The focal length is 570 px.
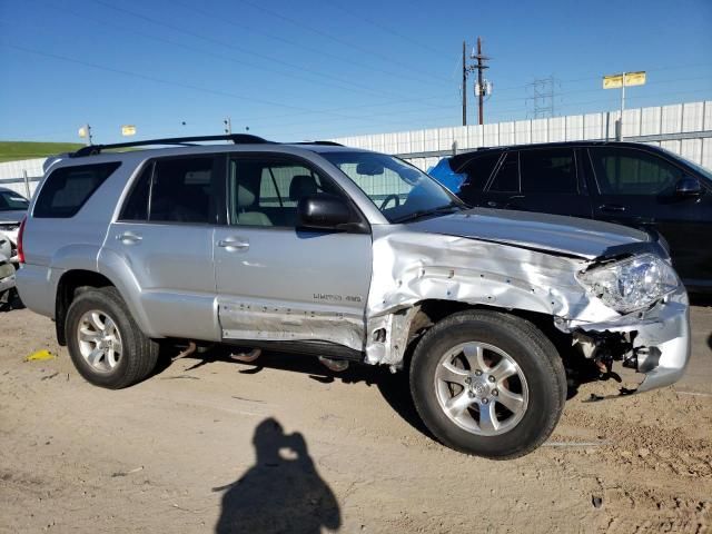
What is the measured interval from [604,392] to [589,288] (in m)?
1.54

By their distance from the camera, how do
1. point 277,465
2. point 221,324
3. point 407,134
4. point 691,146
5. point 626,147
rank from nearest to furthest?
point 277,465
point 221,324
point 626,147
point 691,146
point 407,134

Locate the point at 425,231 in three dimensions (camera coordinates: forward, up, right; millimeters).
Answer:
(3428, 210, 417)

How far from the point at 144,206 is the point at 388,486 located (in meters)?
2.81

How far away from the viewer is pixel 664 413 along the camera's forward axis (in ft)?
12.6

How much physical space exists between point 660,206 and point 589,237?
3.18 metres

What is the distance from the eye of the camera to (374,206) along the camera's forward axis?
3.65 metres

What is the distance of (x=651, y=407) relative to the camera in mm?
3955

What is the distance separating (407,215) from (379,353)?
94 centimetres

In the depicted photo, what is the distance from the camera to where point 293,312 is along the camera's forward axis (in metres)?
3.77

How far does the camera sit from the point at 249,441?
3715 mm

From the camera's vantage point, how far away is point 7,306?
26.8 feet

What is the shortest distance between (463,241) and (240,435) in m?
1.94

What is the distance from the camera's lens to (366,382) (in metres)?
4.62

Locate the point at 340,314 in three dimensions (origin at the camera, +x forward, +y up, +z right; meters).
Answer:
(3.60, -0.30, -0.09)

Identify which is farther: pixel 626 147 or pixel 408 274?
pixel 626 147

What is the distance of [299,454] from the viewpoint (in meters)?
3.52

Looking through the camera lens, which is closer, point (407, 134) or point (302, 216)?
point (302, 216)

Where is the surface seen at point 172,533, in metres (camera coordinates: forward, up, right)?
(2.78, -1.29, -0.89)

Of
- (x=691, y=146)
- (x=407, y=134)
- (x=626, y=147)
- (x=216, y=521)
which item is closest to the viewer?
(x=216, y=521)

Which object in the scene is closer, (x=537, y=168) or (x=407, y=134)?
(x=537, y=168)

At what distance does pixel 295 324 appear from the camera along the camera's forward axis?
3.78m

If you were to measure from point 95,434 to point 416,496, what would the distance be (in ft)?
7.52
